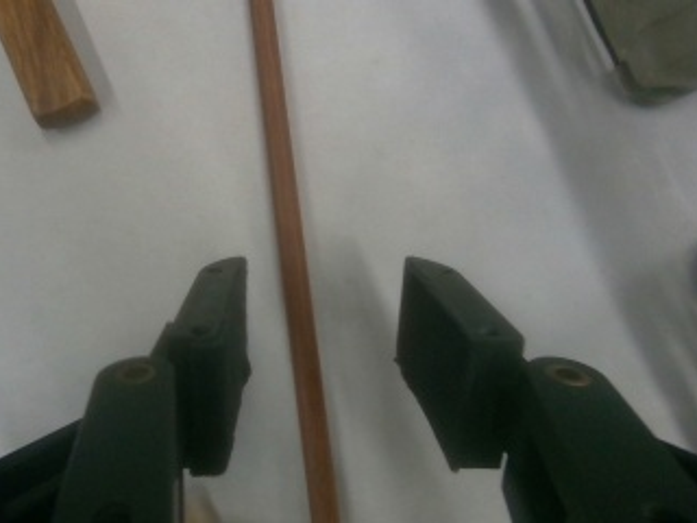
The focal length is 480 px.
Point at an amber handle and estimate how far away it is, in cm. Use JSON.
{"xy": [51, 75], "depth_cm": 11.8}
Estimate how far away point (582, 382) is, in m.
0.063
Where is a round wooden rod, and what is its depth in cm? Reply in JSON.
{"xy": [295, 266], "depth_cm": 12.7}
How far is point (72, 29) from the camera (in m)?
0.129
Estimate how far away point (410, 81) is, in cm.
12.7
